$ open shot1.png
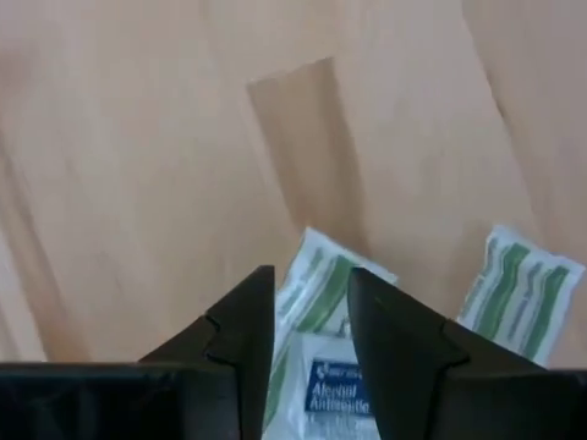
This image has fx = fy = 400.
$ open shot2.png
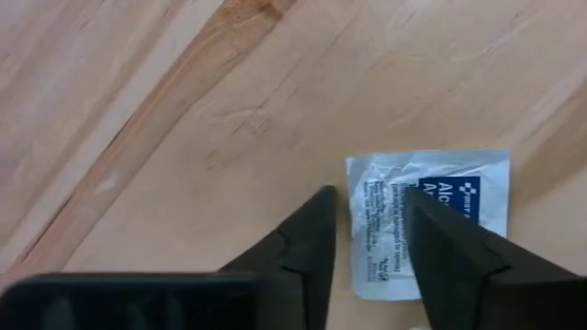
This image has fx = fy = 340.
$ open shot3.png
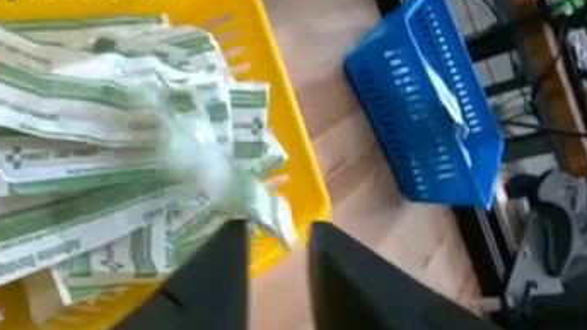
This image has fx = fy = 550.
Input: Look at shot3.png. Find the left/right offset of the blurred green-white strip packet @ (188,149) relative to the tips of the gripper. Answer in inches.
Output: left 0.9
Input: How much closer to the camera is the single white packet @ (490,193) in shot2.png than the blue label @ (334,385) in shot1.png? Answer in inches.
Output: 1.8
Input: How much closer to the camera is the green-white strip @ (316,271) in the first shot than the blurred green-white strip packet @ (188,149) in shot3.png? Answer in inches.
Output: 1.6
